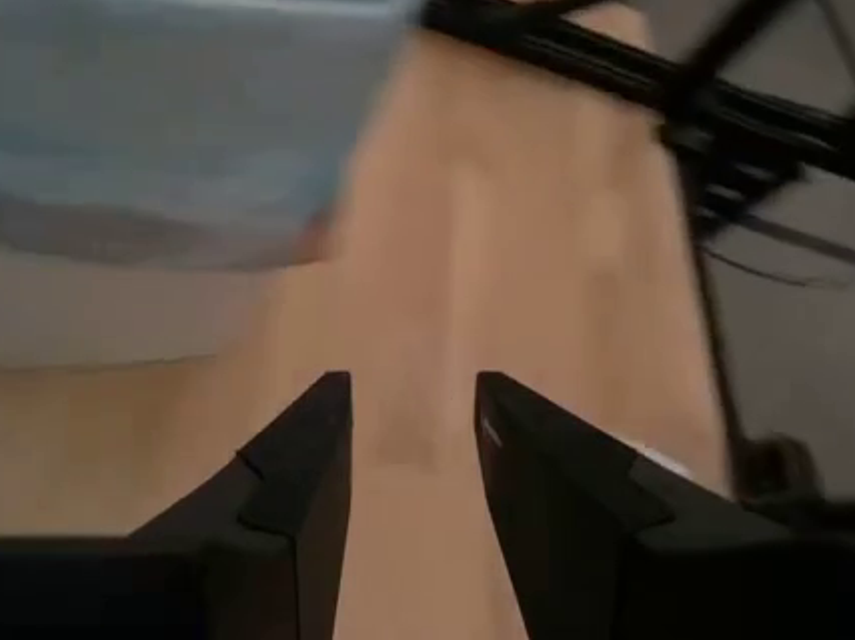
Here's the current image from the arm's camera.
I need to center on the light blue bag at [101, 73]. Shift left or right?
left
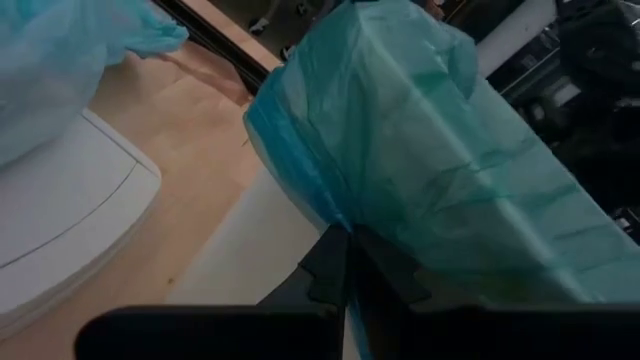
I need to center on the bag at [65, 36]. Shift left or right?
left
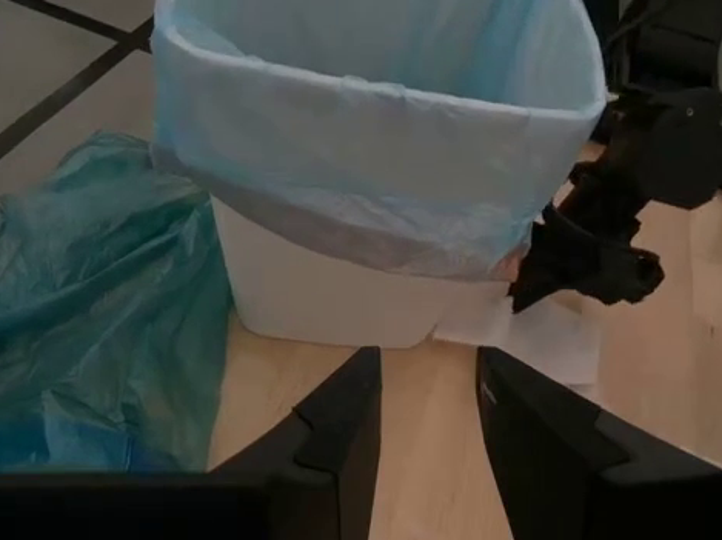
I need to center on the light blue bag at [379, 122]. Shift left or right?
left
